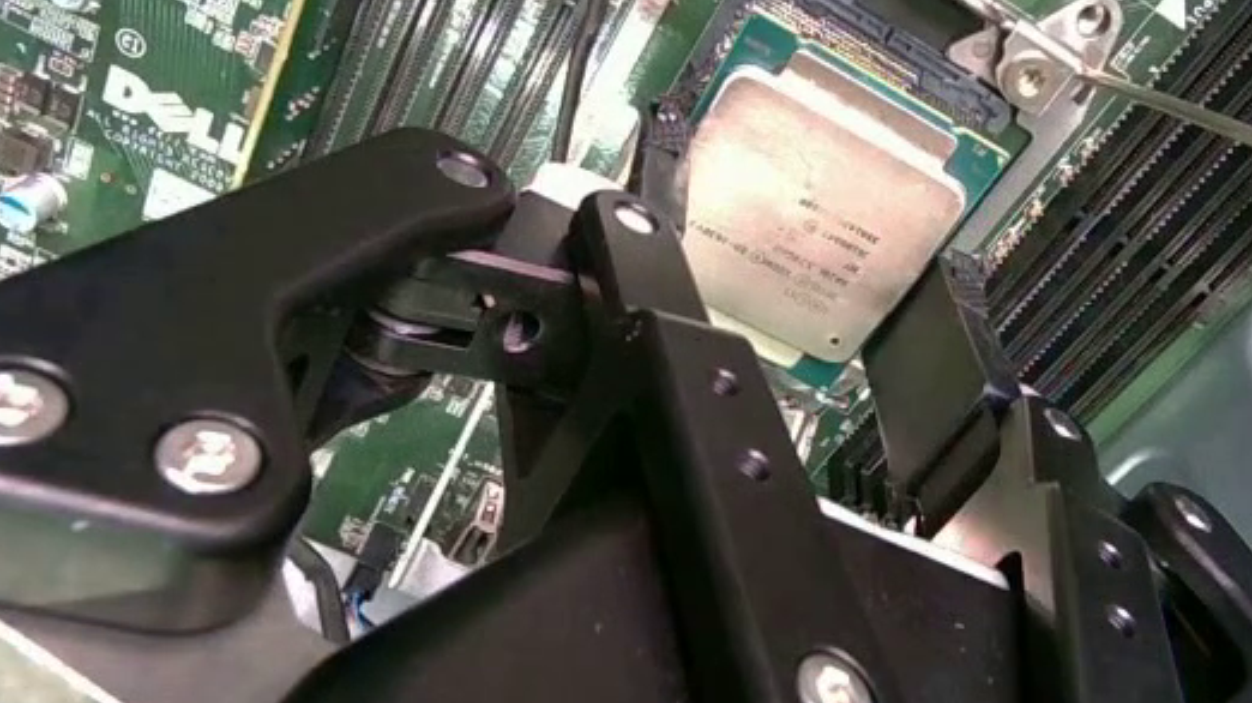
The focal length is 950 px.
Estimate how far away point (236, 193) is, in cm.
8.6
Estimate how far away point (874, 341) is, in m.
0.161
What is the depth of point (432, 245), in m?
0.098
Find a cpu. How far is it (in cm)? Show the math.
Position in the image: (819, 188)
Opposite edges: (691, 133), (925, 270)
Apparent span = √((925 − 691)² + (270 − 133)²) = 271 px
Actual span ≈ 4.3 cm
Distance = focal length × actual span / apparent span = 950 × 4.3 / 271 = 15.1 cm
